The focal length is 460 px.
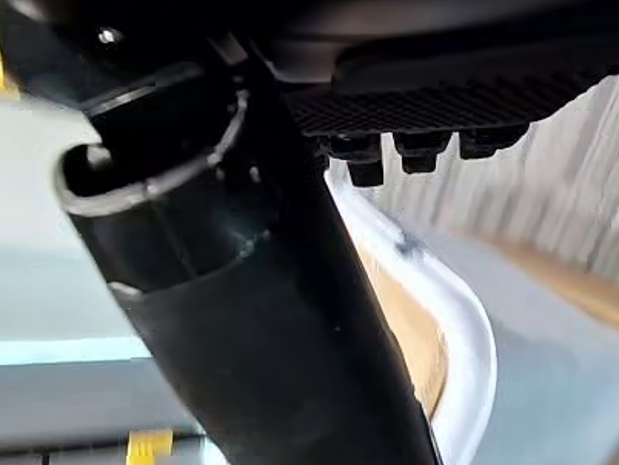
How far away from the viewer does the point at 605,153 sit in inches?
26.99

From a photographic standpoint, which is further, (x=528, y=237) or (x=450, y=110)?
(x=528, y=237)

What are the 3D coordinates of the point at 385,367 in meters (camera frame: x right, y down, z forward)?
(0.012, 0.022, 0.074)

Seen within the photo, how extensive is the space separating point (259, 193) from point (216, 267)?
0.01 meters

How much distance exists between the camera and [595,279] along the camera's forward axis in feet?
2.10

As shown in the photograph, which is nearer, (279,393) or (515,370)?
(279,393)

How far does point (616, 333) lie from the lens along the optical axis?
0.45 metres

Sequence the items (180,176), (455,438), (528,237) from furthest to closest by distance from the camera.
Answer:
(528,237), (455,438), (180,176)

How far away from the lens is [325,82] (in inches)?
2.66

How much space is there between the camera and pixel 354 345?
69 millimetres

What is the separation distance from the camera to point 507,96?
0.07 meters

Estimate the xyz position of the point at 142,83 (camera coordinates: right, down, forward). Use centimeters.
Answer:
(-1.9, -1.7, 6.1)

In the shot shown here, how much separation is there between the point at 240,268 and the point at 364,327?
22 millimetres

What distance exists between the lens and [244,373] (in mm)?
67

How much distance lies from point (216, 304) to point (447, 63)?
4.4 centimetres

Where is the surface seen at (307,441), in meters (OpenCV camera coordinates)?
(-0.001, 0.033, 0.071)

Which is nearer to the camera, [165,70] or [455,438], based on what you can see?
[165,70]

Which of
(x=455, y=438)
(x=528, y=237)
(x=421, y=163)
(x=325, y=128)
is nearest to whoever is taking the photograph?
(x=325, y=128)

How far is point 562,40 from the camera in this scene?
2.25 inches

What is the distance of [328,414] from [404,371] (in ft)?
0.06

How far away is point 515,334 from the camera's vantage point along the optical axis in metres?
0.32

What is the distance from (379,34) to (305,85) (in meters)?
0.01
